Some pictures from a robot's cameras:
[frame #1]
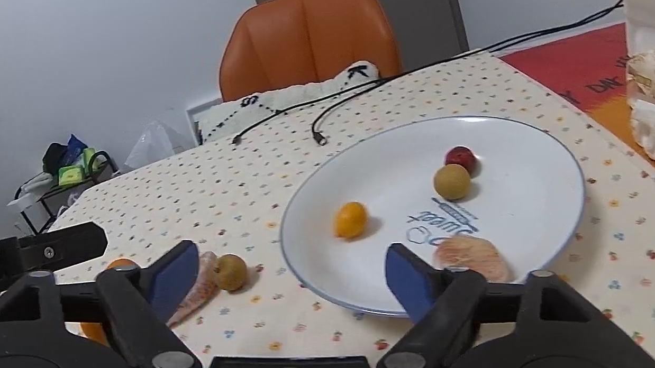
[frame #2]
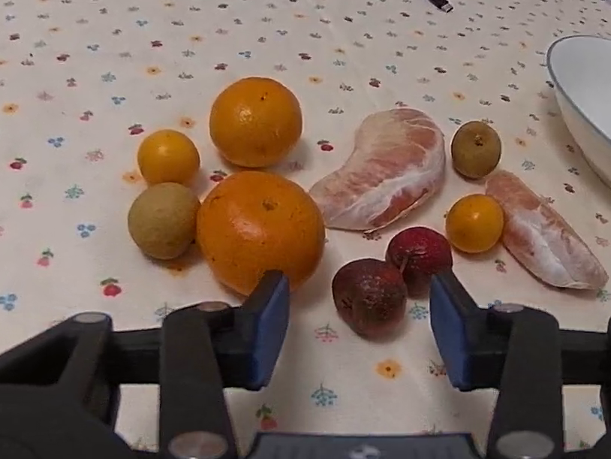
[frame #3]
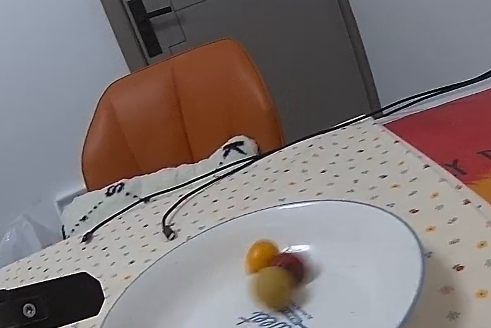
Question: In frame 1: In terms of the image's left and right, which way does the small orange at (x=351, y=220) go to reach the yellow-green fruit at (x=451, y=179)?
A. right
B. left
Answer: A. right

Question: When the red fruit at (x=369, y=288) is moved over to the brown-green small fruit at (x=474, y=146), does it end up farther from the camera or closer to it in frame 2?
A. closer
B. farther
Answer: B. farther

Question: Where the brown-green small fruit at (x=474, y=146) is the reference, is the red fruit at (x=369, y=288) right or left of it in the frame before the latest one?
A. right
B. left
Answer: B. left

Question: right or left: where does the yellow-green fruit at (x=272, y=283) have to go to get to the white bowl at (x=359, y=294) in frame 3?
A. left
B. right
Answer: B. right

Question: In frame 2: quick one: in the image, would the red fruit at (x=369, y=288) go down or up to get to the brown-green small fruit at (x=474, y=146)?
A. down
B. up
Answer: B. up

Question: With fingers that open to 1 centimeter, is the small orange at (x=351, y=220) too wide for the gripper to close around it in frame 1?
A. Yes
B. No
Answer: A. Yes

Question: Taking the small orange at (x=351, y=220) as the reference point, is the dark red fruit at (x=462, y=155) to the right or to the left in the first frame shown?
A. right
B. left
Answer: A. right

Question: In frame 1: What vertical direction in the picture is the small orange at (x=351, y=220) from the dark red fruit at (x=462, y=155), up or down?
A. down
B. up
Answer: A. down

